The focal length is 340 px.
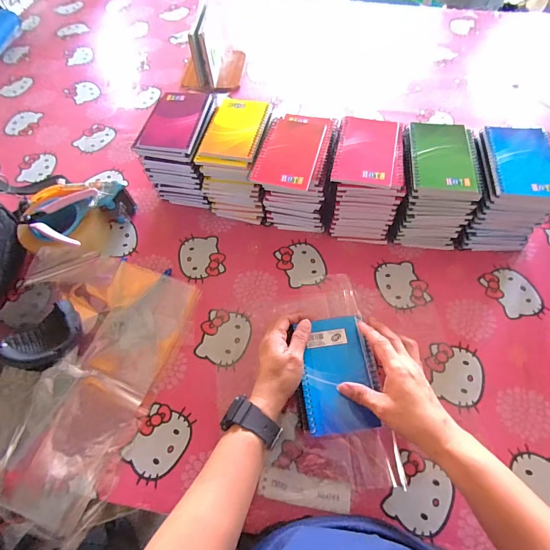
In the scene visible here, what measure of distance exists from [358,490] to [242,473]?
0.532 ft

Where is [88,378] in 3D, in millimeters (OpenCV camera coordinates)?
(-257, 143, 465)

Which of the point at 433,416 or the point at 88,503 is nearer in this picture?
the point at 433,416

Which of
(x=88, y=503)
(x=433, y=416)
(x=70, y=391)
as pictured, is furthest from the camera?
(x=70, y=391)

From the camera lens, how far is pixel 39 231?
0.511 m

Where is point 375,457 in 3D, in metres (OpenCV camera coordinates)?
(0.122, 0.222, 0.411)

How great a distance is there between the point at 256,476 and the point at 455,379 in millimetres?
290

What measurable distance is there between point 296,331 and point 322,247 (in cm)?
18.6

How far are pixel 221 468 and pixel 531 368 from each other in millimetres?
421

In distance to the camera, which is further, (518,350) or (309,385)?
(518,350)

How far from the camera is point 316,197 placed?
19.61 inches

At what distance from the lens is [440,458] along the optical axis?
31.7 centimetres

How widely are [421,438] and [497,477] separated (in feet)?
0.211

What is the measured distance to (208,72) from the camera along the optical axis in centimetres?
72.2

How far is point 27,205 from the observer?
0.552 meters

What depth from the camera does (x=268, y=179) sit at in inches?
18.29

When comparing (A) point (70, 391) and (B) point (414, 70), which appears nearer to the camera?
(A) point (70, 391)

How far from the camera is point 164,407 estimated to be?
1.460 ft

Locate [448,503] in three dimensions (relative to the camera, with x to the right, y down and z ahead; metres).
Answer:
(0.200, 0.263, 0.387)

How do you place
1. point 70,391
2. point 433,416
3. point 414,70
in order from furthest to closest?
point 414,70 > point 70,391 > point 433,416

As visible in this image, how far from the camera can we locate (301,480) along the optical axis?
1.324 ft

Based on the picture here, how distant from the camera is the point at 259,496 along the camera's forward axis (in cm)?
39.6

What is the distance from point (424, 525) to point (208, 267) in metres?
0.435
